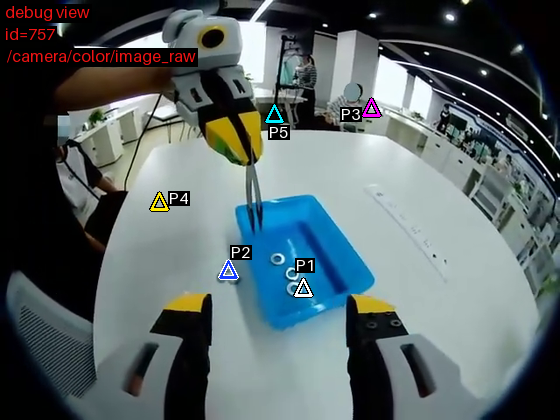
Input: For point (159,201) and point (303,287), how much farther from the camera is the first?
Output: Approx. 10.6 cm.
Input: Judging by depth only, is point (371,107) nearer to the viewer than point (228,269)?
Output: No.
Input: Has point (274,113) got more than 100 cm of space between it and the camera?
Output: Yes.
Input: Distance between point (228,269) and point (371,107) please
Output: Approx. 362.5 cm.
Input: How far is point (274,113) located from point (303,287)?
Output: Approx. 200.5 cm.
